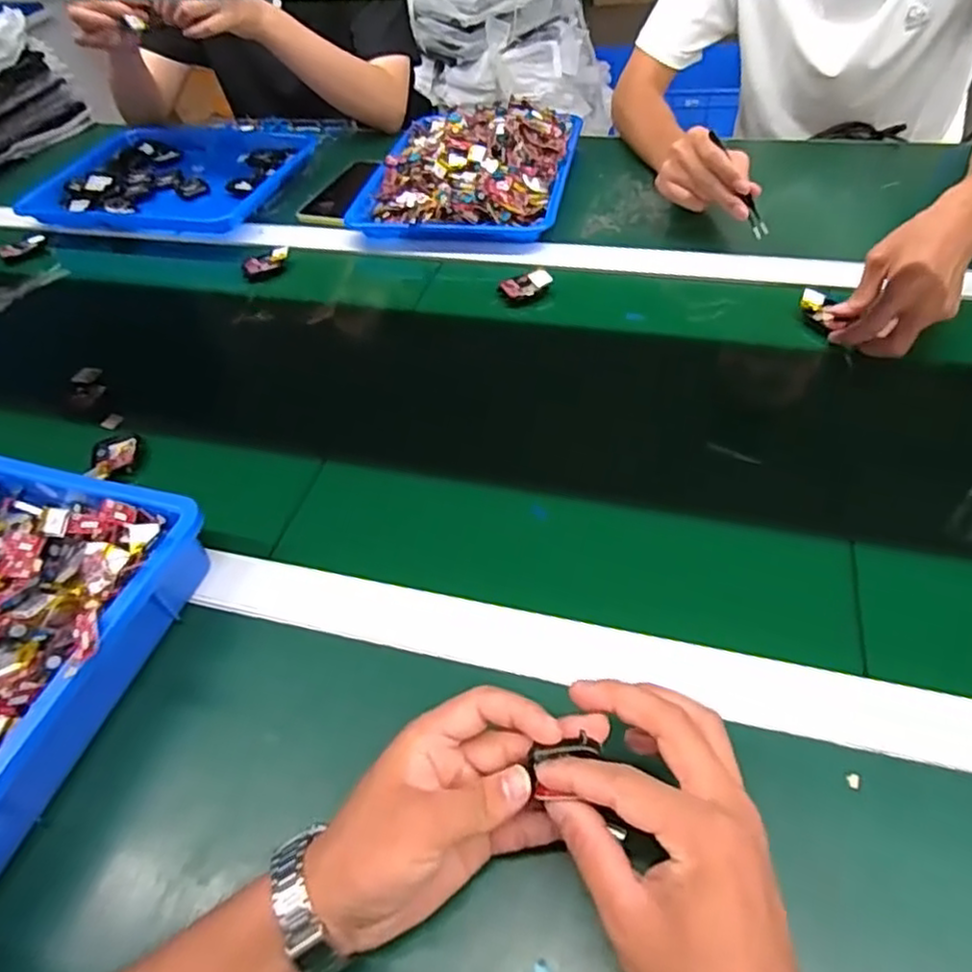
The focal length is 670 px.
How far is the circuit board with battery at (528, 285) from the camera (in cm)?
69.4
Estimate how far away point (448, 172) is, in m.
0.815
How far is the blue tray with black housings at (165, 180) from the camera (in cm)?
93.3
